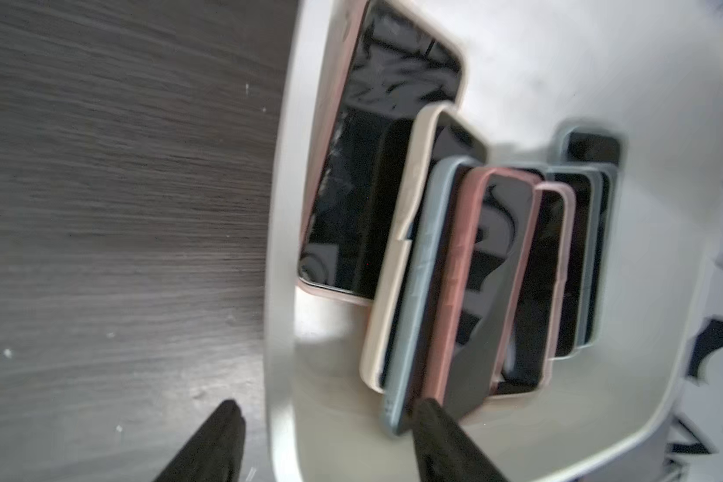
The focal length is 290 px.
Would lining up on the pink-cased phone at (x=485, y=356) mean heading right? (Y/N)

Y

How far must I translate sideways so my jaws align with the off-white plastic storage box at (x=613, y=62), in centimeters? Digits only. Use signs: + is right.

+21.8

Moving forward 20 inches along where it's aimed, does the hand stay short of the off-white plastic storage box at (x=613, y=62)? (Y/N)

N

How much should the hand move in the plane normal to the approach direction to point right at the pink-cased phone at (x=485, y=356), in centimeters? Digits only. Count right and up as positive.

[+10.2, -4.9]

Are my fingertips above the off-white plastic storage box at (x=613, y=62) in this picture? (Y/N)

N

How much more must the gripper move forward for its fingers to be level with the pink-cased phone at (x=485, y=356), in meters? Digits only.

0.073

